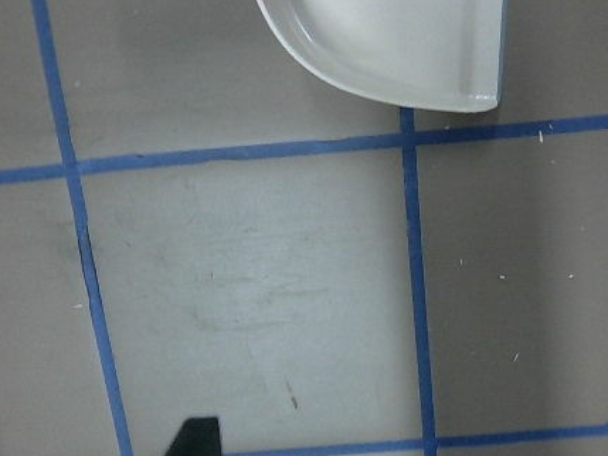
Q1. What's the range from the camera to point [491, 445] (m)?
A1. 0.502

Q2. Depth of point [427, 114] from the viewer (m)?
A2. 0.455

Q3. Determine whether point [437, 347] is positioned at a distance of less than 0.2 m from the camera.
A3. Nope

